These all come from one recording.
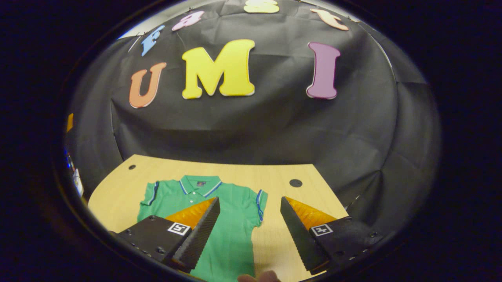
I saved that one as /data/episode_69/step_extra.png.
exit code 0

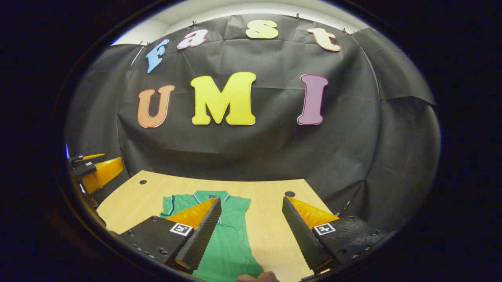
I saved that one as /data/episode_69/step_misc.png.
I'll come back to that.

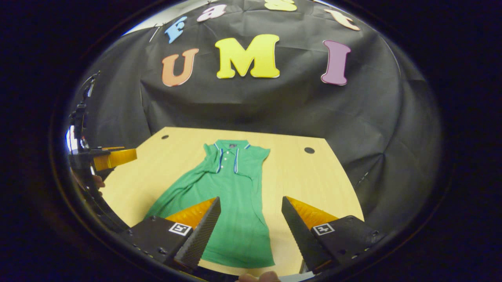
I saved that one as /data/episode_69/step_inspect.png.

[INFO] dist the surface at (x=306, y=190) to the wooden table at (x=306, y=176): 74 millimeters
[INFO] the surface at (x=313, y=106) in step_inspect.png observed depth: 583 millimeters
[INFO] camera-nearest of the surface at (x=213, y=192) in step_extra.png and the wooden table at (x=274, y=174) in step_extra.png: the surface at (x=213, y=192) in step_extra.png
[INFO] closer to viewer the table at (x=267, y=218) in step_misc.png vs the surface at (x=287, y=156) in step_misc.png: the table at (x=267, y=218) in step_misc.png
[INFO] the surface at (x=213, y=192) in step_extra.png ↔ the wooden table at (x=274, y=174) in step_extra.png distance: 268 millimeters
